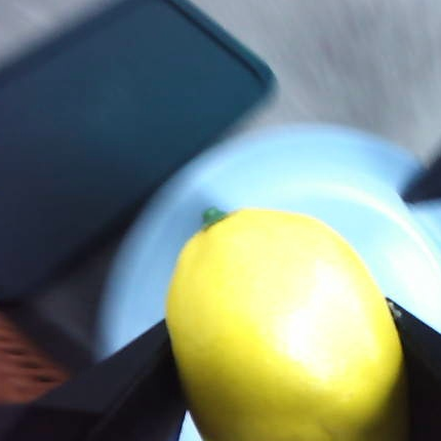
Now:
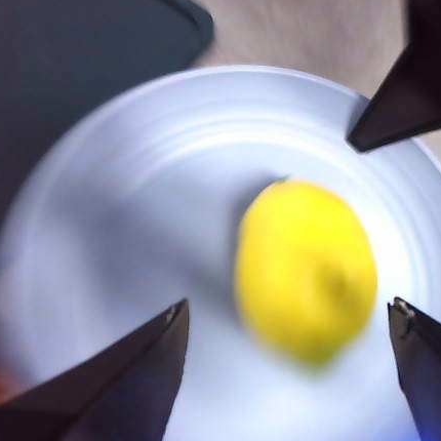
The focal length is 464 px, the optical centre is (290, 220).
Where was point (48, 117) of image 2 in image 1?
[126, 146]
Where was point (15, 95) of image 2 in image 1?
[99, 124]
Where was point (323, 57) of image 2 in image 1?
[366, 117]
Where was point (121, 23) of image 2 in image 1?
[194, 70]
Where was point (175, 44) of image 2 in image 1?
[240, 93]
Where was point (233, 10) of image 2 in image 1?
[290, 69]
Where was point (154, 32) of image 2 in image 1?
[222, 81]
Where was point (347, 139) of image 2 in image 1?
[401, 192]
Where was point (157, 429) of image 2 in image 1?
on the gripper
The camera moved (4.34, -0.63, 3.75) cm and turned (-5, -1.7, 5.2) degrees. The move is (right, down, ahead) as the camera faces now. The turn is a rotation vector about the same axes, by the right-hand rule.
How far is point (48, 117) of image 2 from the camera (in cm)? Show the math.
In image 1: (126, 146)
Lens distortion: small
Corrected for the turn = (126, 146) rotated by (5, 1.7, -5.2) degrees = (131, 120)
Disparity in x = 131 - 48 = 83 px
Pixels from centre = 131 - 290 = -159 px
Depth = (focal length * move right - pixels from centre * move ahead) / disparity = (464 * 4.34 - (-159) * 3.75) / 83 = (2013.76 - (-596.25)) / 83 = 2610.01 / 83 = 31.4 cm
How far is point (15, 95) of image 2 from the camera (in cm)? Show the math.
In image 1: (99, 124)
Lens distortion: small
Corrected for the turn = (99, 124) rotated by (5, 1.7, -5.2) degrees = (101, 100)
Disparity in x = 101 - 15 = 86 px
Pixels from centre = 101 - 290 = -189 px
Depth = (focal length * move right - pixels from centre * move ahead) / disparity = (464 * 4.34 - (-189) * 3.75) / 86 = (2013.76 - (-708.75)) / 86 = 2722.51 / 86 = 31.7 cm
